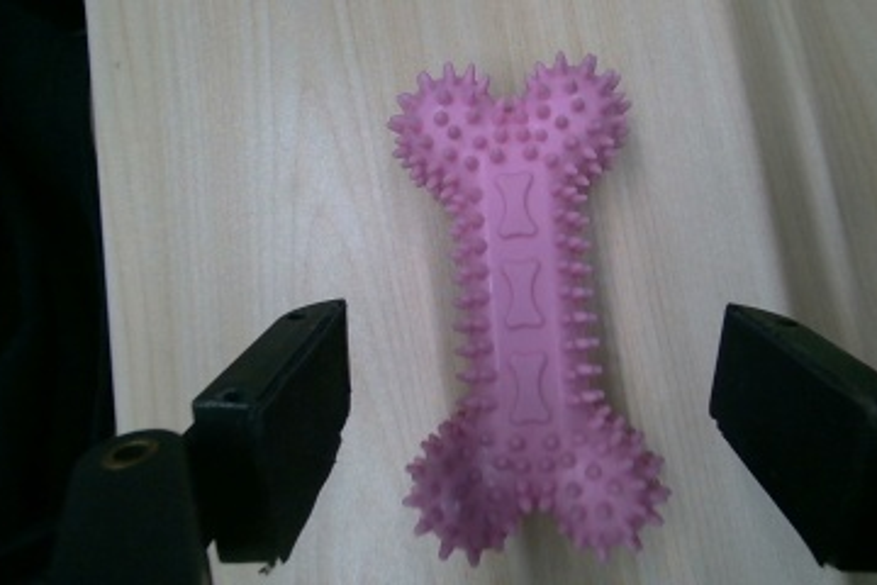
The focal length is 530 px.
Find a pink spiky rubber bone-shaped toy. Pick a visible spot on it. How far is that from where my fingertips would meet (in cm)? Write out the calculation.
Where the fingertips would meet: at (520, 323), depth ≈ 11.2 cm
Pink spiky rubber bone-shaped toy: at (534, 449), depth ≈ 11.5 cm
Forward = object depth - fingertip depth = 11.5 - 11.2 = 0.3 cm
Right of the fingertips ≈ 0.3 cm
Down from the fingertips ≈ 2.8 cm
Distance = √(forward² + right² + down²) = √(0.3² + 0.3² + 2.8²) = 2.8 cm
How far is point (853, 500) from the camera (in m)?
0.07
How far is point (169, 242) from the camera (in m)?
0.16
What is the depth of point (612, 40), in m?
0.15
